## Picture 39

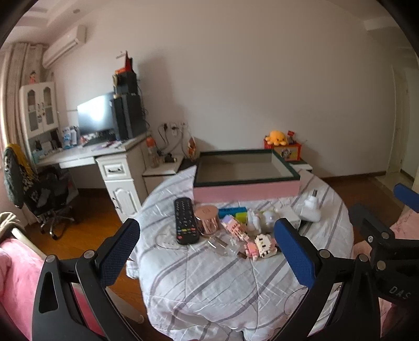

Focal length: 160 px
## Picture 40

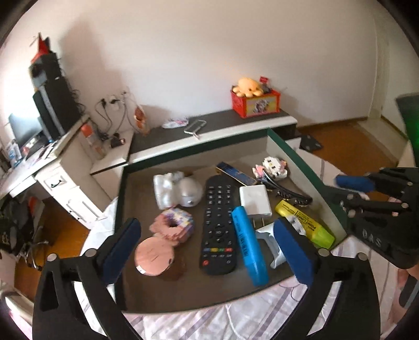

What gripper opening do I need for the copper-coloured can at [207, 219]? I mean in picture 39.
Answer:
38 millimeters
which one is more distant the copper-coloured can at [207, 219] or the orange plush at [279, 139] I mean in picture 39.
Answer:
The orange plush
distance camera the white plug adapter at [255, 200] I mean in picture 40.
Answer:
207 millimeters
